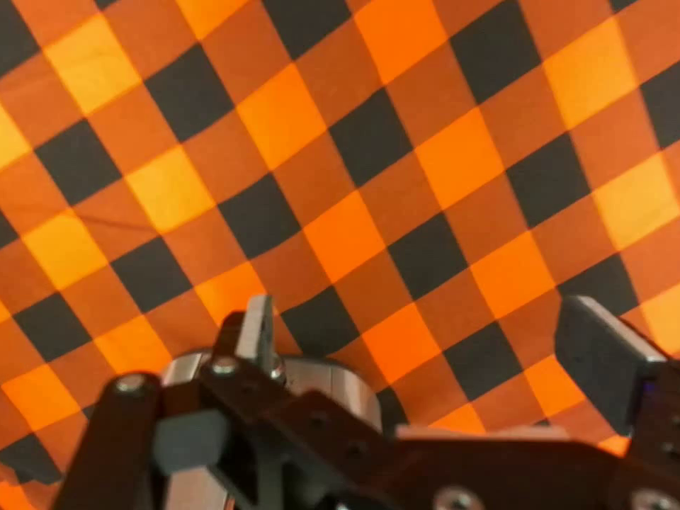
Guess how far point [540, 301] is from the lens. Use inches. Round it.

Its depth is about 13 inches.

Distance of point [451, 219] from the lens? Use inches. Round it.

12 inches, roughly.

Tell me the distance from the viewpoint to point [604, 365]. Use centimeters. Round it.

Estimated at 14 centimeters.

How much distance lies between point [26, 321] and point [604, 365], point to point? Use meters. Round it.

It comes to 0.35 meters.

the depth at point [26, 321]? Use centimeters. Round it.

34 centimeters.

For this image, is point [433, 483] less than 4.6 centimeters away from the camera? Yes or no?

no

